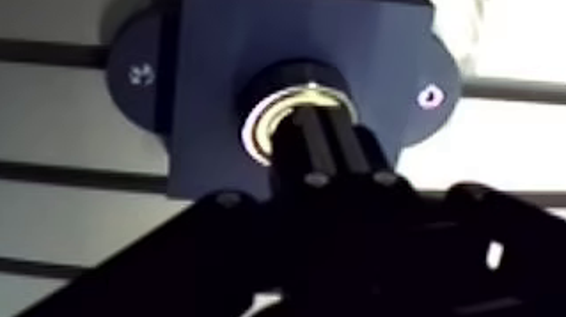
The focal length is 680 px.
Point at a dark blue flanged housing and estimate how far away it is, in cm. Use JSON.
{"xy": [212, 55], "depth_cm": 20.0}
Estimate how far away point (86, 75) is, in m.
0.229
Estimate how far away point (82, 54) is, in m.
0.231
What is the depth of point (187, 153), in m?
0.212
